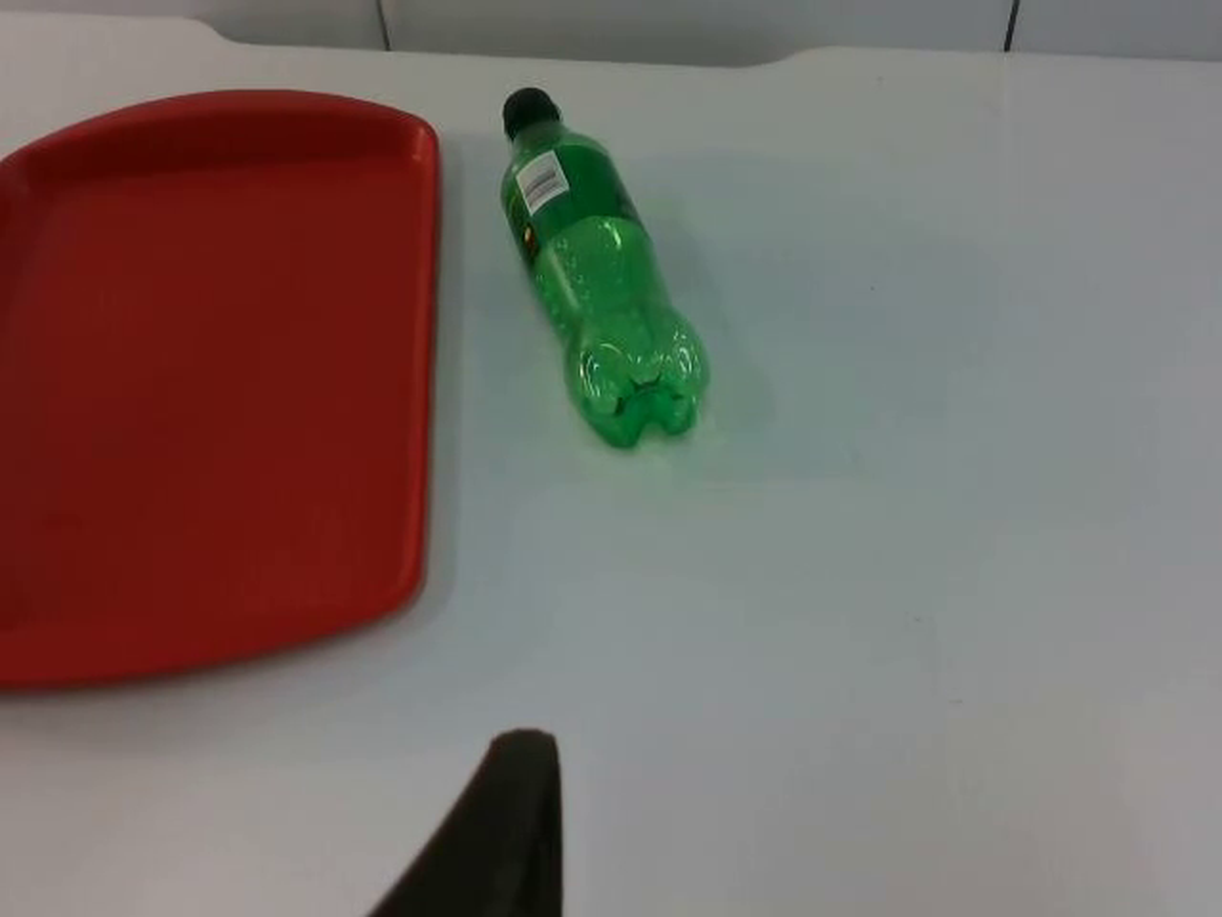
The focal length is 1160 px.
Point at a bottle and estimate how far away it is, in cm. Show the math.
Pixel: (634, 354)
Endpoints: (537, 291), (649, 237)
Apparent size = sqrt((649 - 537)**2 + (291 - 237)**2) = 124 px
True size ~ 5.7 cm
Distance = focal length * true size / apparent size = 1160 * 5.7 / 124 = 53.3 cm
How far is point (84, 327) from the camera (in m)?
0.590
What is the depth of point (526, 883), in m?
0.086
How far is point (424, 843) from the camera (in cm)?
40.4
